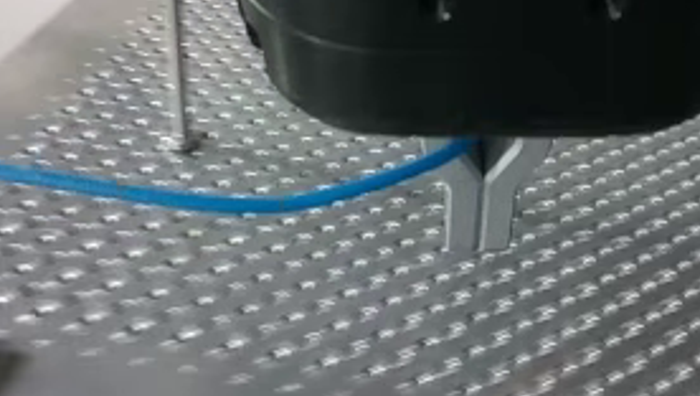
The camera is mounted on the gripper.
Query: Is distance camera to the upright post at pixel (178, 52) smaller than 77 centimeters?
[1] Yes
[2] No
Result: 1
Query: Is distance camera to point (74, 371) smaller than 51 centimeters?
[1] No
[2] Yes
Result: 2
Query: Is distance camera to point (244, 303) smaller than 50 centimeters?
[1] Yes
[2] No
Result: 1
